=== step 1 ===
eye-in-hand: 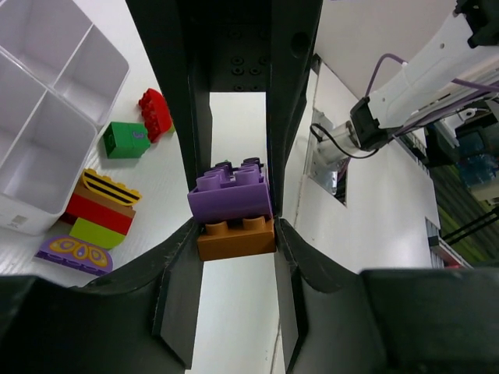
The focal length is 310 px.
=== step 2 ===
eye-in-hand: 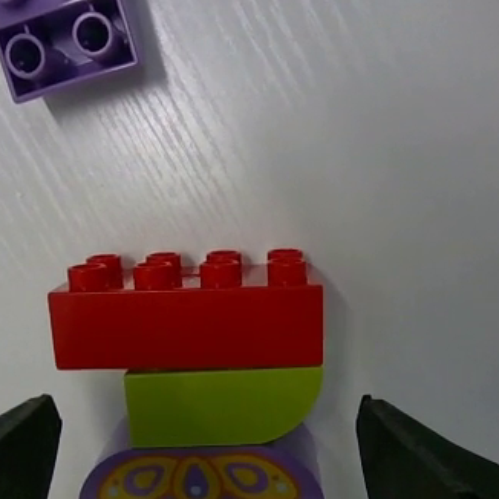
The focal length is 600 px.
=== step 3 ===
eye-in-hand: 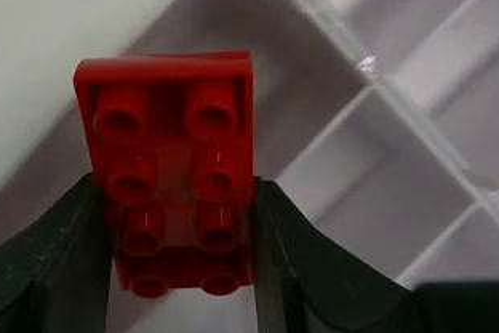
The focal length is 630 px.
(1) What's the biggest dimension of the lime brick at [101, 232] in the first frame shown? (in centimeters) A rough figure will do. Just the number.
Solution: 4
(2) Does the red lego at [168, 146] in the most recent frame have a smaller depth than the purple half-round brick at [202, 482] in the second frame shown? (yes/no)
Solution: Yes.
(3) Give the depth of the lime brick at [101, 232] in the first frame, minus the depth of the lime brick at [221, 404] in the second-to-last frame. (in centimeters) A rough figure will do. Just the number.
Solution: 15
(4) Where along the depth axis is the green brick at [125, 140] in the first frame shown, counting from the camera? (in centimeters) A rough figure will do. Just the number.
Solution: 34
